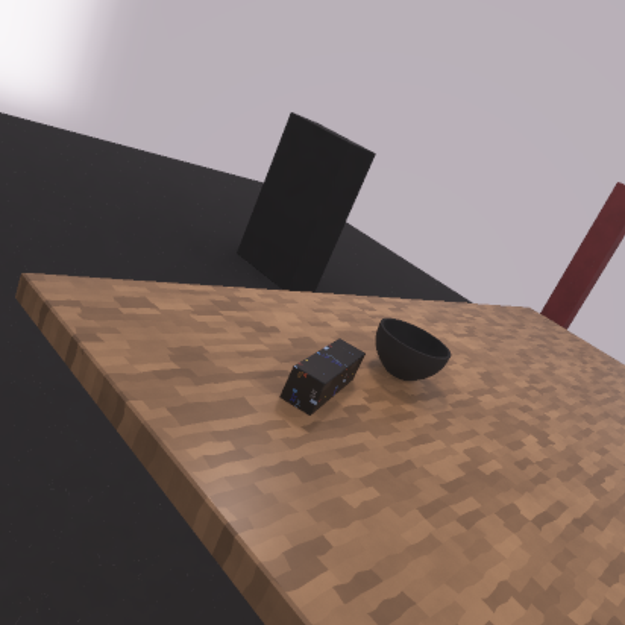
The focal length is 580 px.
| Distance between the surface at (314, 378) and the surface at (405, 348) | 0.171 m |
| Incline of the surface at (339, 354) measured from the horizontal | 0° |
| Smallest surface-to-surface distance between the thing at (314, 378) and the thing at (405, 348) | 0.050 m |
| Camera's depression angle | 19° |
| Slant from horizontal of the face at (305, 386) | 90° |
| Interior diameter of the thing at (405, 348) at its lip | 0.089 m |
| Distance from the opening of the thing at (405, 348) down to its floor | 0.049 m |
